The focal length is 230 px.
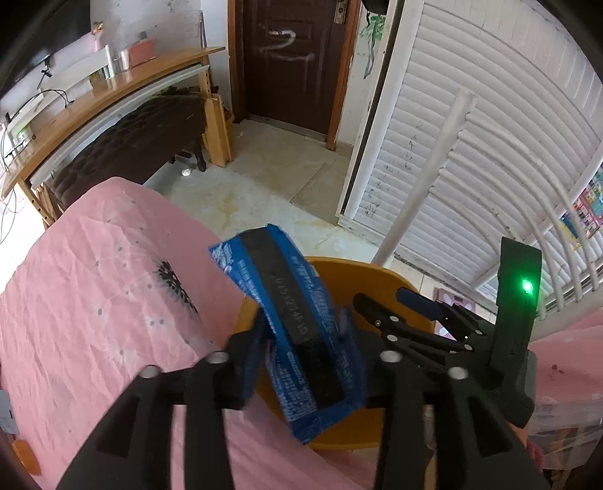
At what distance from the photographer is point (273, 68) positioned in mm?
1179

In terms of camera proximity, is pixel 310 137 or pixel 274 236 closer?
pixel 274 236

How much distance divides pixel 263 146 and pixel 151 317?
1.541m

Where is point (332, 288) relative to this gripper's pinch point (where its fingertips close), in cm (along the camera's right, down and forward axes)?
(4.0, 0.7, 17.5)

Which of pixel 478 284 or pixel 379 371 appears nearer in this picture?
pixel 379 371

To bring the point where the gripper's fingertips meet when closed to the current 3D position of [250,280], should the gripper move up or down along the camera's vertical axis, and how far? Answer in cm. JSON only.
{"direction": "up", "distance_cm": 2.3}

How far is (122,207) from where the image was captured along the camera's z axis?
153mm

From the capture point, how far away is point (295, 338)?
10.6 cm

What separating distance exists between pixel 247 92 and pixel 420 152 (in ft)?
4.823

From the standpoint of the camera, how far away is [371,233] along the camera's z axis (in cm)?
102.5

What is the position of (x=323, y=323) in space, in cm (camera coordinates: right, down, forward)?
(1.0, 3.3, 11.1)

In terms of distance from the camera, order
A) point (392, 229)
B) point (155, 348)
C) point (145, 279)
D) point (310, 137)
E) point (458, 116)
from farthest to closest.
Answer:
point (310, 137)
point (392, 229)
point (458, 116)
point (145, 279)
point (155, 348)

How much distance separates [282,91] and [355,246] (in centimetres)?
120.5

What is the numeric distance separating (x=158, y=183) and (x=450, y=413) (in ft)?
5.144

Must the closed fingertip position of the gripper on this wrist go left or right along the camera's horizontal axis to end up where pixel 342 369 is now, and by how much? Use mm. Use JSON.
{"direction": "right", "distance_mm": 20}

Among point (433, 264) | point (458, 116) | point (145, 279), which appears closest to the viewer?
point (145, 279)

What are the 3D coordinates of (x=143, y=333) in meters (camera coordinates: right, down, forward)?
(-0.094, 0.045, 0.107)

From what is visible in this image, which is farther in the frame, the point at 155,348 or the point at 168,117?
the point at 168,117

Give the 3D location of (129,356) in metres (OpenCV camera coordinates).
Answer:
(-0.102, 0.058, 0.098)

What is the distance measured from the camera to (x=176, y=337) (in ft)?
0.362

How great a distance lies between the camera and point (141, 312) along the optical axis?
11.3cm

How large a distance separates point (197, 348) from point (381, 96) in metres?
0.751

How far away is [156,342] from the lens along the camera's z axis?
0.106 metres

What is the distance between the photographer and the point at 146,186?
46.10 inches

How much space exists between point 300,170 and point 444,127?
1.141 metres

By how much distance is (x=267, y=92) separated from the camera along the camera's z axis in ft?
4.465

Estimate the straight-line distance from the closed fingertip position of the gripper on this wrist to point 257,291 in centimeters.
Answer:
3.5
